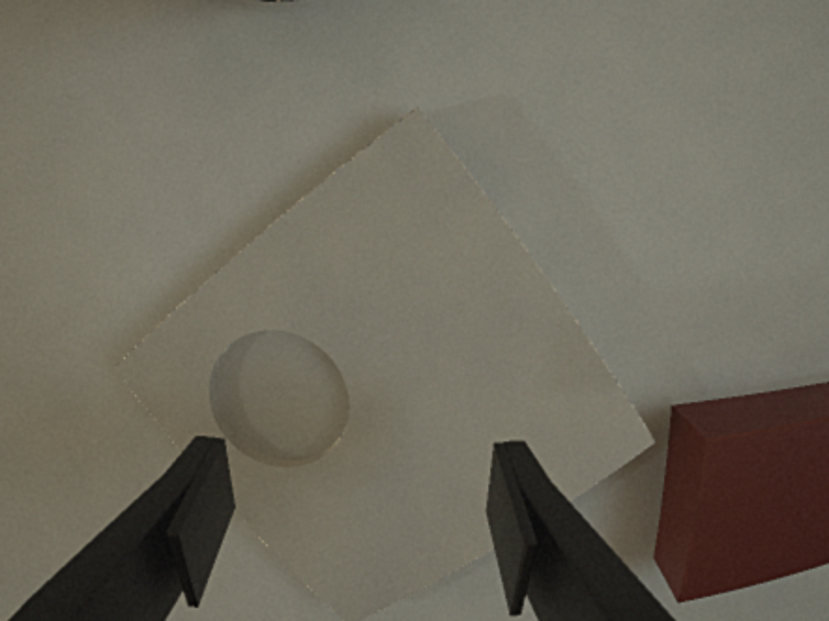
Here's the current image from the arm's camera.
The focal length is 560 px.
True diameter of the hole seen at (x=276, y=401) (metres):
0.044 metres
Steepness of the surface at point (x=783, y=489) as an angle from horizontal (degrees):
0°
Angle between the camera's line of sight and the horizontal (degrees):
78°
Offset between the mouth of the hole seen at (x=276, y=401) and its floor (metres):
0.005 metres
